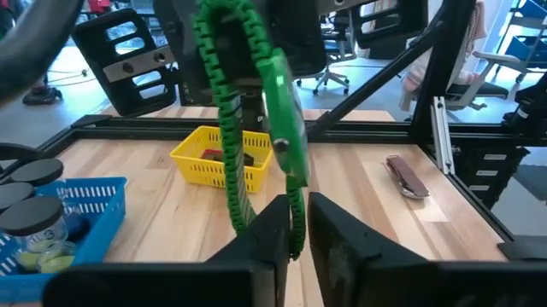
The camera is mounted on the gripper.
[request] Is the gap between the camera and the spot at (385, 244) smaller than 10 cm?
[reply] Yes
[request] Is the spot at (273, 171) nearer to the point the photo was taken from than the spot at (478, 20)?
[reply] Yes
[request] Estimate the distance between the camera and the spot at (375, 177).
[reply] That's 48.3 cm.
